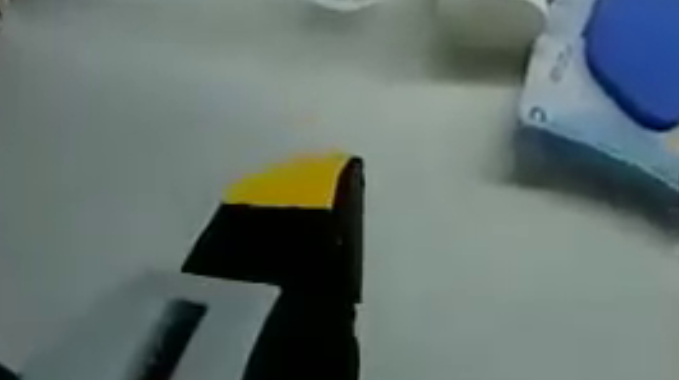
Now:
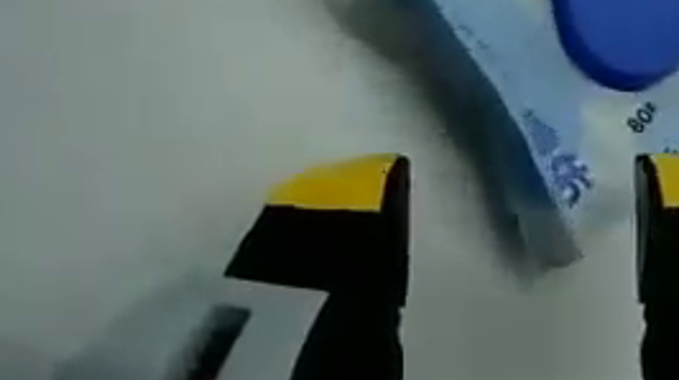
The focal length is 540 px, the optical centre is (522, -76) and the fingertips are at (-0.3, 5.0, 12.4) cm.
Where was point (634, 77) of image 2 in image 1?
[678, 120]
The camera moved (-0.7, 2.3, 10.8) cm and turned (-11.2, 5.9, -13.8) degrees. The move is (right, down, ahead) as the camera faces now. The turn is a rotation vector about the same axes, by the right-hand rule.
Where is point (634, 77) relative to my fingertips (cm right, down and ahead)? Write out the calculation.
Match in image 1: (678, 120)
Lens distortion: too large to triangulate
Depth by eye ~ 15.4 cm
Right of the camera ~ 3.3 cm
Down from the camera ~ 4.6 cm
From the fingertips = (right, down, depth) - fingertips = (3.3, 4.6, 15.4) - (-0.3, 5.0, 12.4) = (3.6, -0.4, 3.0) cm
Would closing now pinch that exact spot? no
